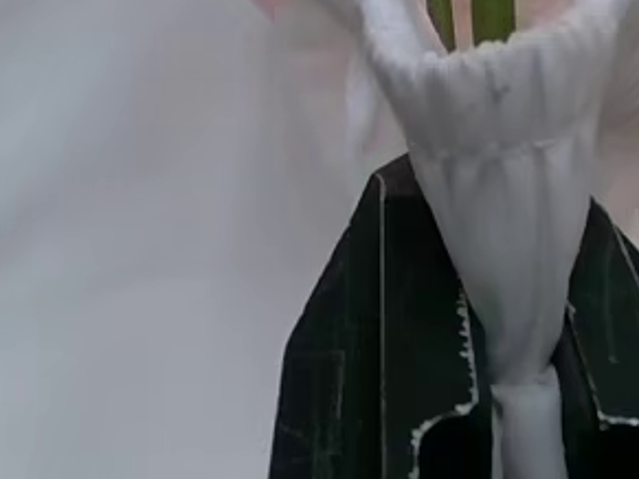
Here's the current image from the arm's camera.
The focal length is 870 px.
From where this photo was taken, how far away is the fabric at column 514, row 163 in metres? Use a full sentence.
In camera coordinates, the fabric at column 514, row 163 has a depth of 0.062 meters.

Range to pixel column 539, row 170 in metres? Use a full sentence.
The scene depth at pixel column 539, row 170 is 0.062 meters.

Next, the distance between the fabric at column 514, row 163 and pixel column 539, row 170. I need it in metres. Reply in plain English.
Straight-line distance, the fabric at column 514, row 163 to pixel column 539, row 170: 0.002 meters.

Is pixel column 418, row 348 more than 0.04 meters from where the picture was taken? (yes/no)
Yes

